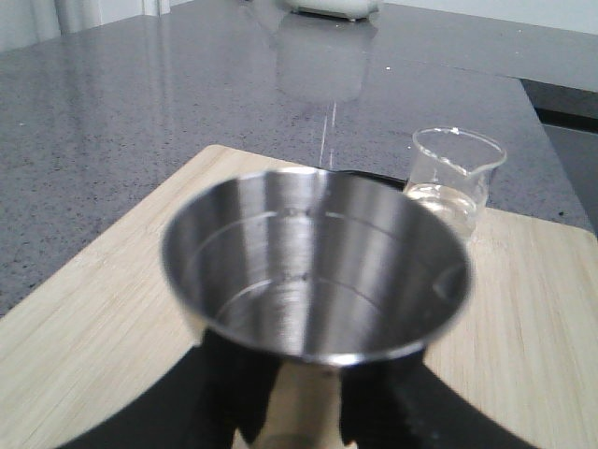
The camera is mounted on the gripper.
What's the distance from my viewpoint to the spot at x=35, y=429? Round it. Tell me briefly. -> The spot at x=35, y=429 lies at roughly 16 centimetres from the camera.
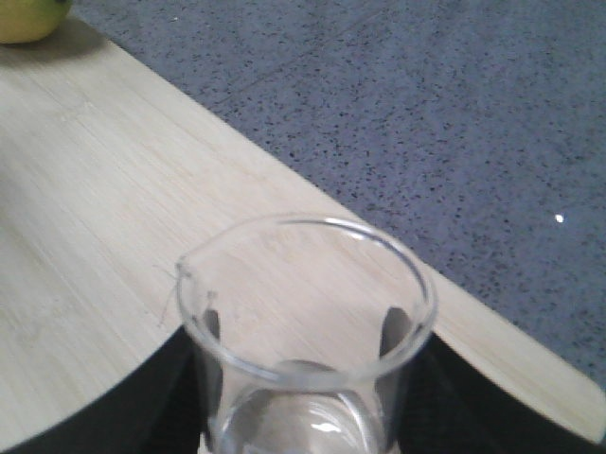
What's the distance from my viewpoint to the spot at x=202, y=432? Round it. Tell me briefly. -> The spot at x=202, y=432 lies at roughly 10 centimetres from the camera.
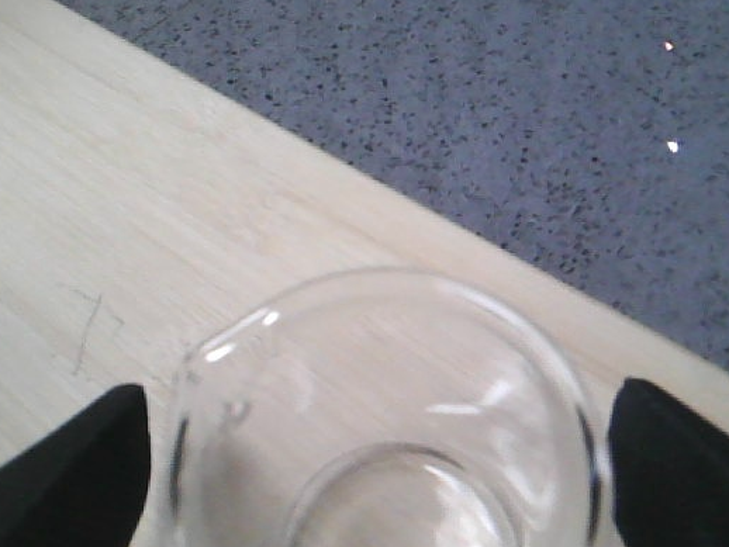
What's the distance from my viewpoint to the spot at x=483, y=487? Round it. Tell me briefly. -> The spot at x=483, y=487 lies at roughly 13 centimetres from the camera.
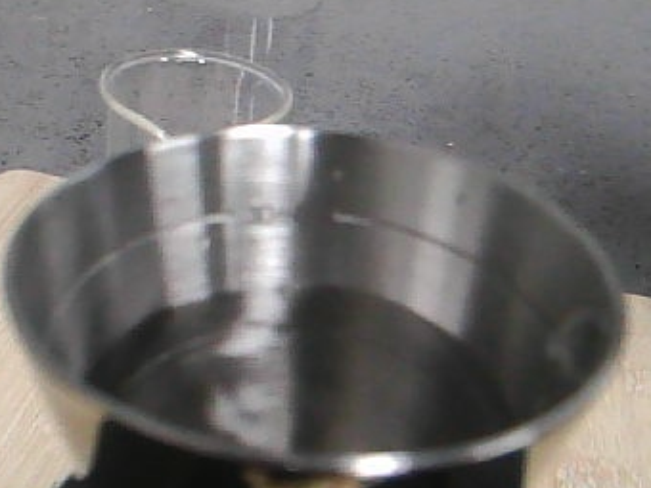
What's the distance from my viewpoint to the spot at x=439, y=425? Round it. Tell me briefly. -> The spot at x=439, y=425 lies at roughly 11 centimetres from the camera.
